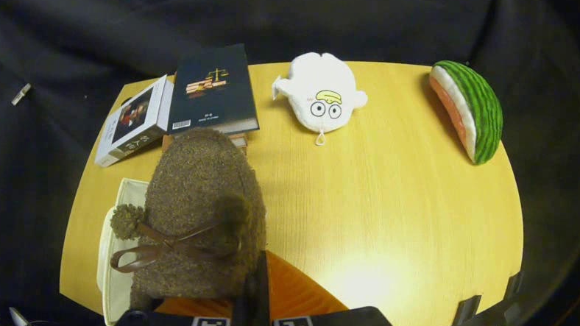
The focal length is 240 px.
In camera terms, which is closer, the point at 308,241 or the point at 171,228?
the point at 171,228

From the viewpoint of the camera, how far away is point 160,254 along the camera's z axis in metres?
0.10

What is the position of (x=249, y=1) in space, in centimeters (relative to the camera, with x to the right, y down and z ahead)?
(-9.0, -50.0, 50.4)

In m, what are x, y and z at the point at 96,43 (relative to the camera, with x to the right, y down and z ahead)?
(-0.605, -0.450, 0.492)

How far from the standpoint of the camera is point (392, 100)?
562mm

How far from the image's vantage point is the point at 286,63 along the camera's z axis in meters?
0.66

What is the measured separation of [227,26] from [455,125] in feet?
2.21

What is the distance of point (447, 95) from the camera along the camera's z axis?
0.47 m

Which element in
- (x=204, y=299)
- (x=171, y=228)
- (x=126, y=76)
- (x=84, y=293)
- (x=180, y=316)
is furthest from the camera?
(x=126, y=76)

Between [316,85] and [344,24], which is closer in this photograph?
[316,85]

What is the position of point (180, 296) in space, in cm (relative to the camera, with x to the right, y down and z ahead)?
(-4.8, 7.3, 8.9)

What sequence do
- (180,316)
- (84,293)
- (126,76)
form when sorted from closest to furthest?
(180,316) < (84,293) < (126,76)

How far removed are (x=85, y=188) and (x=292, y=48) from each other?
30.66 inches

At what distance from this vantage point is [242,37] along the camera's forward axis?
0.61m

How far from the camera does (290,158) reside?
0.49m

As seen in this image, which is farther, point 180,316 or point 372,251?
point 372,251

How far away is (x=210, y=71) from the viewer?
474 millimetres

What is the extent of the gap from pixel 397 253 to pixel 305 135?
334 mm

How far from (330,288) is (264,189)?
0.25 meters

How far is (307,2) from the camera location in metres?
0.52

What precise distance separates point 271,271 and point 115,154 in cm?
53.8

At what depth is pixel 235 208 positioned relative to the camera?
12.4 cm

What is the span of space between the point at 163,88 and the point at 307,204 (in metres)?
0.42
